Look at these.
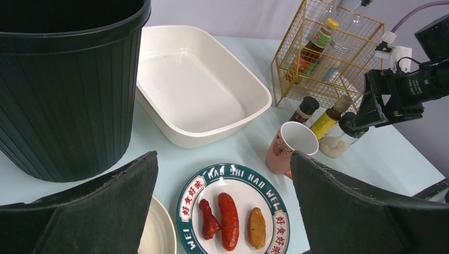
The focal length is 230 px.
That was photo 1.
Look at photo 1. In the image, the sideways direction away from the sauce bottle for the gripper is left.
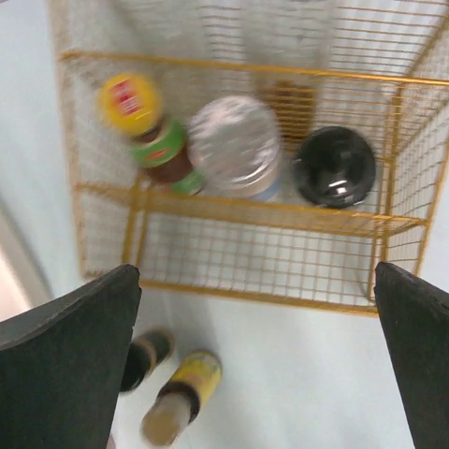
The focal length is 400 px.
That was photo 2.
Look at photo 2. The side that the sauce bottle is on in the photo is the left.
